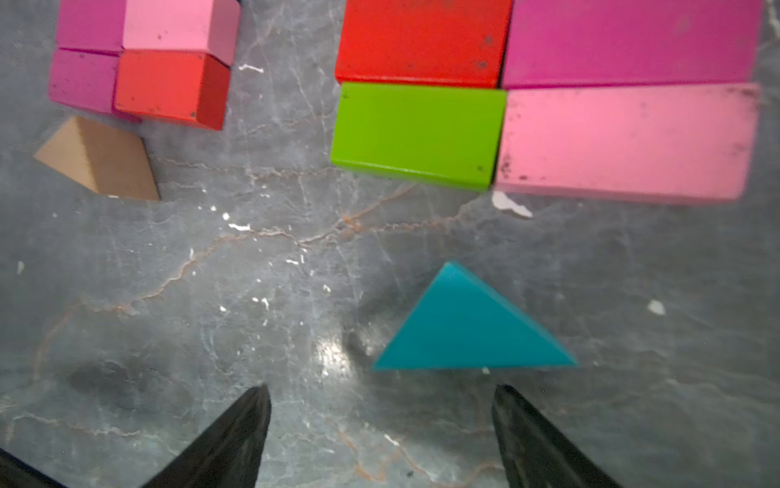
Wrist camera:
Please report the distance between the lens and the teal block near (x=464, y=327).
7.9 centimetres
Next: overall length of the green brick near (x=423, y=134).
6.0 centimetres
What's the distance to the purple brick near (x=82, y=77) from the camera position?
15.3 centimetres
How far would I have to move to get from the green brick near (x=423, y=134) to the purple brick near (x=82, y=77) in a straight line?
19.9 centimetres
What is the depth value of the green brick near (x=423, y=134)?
9.6 centimetres
